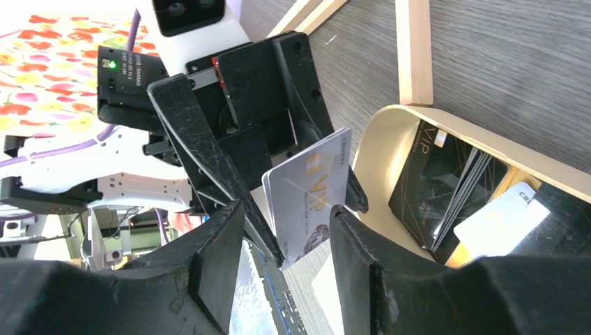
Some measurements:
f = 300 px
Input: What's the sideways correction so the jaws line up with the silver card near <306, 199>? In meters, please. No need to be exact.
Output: right: 0.01 meters
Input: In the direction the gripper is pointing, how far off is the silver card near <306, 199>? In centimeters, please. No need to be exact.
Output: about 1 centimeter
